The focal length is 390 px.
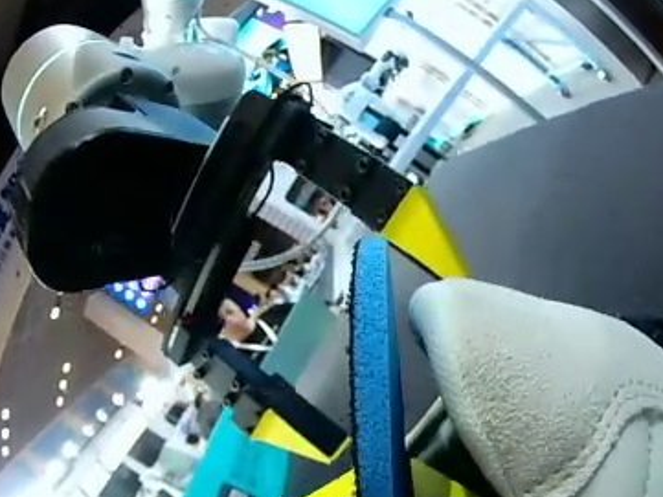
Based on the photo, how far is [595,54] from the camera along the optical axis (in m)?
1.567

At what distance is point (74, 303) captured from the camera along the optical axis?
6112 mm

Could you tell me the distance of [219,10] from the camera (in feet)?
17.538

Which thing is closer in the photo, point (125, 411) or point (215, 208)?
point (215, 208)

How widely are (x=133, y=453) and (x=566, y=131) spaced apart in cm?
643.1

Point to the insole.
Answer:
(375, 397)

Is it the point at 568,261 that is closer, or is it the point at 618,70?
the point at 568,261

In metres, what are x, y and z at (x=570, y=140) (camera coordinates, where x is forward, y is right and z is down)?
(0.332, 0.234, -0.121)

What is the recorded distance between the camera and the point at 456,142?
13.072 feet

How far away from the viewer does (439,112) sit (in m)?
1.973

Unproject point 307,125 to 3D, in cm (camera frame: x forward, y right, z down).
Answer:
(14.0, -1.0, -4.6)

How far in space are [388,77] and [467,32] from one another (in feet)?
4.003

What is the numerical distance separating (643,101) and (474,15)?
3.621m

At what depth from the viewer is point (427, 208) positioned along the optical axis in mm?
121

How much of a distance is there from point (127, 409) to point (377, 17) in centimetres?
655.2

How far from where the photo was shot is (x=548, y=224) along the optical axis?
283mm

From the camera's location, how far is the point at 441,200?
0.677m

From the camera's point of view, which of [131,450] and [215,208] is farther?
[131,450]
